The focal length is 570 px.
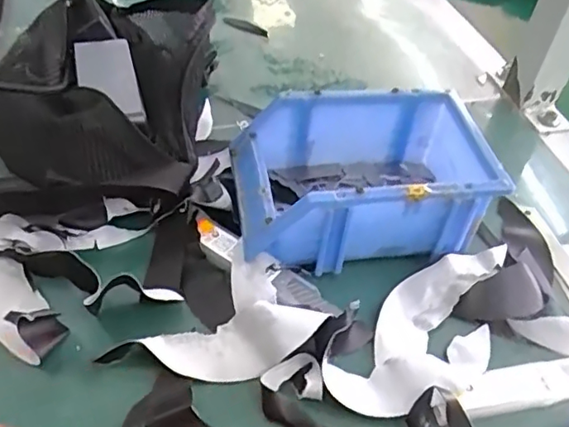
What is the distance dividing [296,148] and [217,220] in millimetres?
92

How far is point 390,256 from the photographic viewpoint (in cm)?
42.4

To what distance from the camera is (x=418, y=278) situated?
0.411 m

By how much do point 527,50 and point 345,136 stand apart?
0.746ft

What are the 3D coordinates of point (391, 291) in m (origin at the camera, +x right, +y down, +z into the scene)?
(0.076, 0.055, 0.406)

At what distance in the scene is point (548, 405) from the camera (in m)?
0.352

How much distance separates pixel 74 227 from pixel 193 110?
0.125 metres

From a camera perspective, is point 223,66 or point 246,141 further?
point 223,66

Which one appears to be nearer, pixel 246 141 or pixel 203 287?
pixel 203 287

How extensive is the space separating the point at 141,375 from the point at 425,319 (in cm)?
19.0

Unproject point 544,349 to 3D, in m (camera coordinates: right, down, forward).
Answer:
(0.171, 0.089, 0.376)

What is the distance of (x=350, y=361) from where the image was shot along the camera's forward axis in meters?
0.369

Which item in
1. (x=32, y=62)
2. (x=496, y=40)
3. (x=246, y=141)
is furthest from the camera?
(x=496, y=40)

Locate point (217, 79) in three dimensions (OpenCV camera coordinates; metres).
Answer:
(-0.069, -0.137, 0.584)

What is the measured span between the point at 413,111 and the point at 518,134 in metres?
0.163

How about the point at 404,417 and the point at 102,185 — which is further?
the point at 102,185

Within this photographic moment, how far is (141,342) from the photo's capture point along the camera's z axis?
35.6 cm

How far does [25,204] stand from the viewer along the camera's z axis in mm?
398

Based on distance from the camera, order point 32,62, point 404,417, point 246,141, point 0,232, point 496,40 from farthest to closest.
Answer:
point 496,40 → point 32,62 → point 246,141 → point 0,232 → point 404,417

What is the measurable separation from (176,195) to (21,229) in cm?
11.0

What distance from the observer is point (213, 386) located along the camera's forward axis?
0.345m

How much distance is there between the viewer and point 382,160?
0.499 m

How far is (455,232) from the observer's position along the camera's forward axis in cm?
40.4
